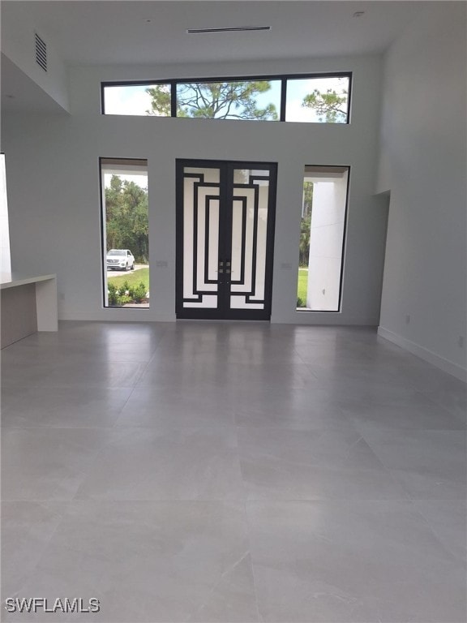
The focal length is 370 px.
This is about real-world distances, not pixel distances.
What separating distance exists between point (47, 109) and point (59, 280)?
283 cm

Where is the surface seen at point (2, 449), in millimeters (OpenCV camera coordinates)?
(-1527, 912, 2471)

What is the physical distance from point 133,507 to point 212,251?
5.44 metres

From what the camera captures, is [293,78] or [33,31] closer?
[33,31]

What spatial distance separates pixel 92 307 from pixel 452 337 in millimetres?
5745

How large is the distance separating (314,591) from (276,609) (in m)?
0.18

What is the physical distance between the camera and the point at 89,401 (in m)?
3.27

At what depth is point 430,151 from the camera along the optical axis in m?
4.93

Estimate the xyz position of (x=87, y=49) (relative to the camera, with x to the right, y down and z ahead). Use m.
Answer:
(-2.20, -3.95, 5.64)

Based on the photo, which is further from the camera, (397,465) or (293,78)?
(293,78)

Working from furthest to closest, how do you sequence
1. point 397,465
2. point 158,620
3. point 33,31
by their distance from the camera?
point 33,31 → point 397,465 → point 158,620

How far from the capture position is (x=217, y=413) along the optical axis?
3.13 metres

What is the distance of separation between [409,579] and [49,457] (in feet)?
6.84

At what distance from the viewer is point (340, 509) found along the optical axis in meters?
1.98

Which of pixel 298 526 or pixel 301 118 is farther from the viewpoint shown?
pixel 301 118

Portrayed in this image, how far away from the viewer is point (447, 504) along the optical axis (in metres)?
2.05

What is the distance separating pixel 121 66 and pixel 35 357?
5033 millimetres

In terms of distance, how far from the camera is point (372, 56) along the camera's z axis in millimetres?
6449

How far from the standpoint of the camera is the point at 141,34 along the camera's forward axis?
5.21m

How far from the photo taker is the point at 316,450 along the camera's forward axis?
2576 millimetres

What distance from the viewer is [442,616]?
141 centimetres

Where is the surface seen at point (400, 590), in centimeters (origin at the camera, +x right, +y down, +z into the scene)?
(68, 113, 152)

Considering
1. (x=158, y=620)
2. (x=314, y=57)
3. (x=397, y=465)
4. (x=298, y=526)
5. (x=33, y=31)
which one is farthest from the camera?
(x=314, y=57)
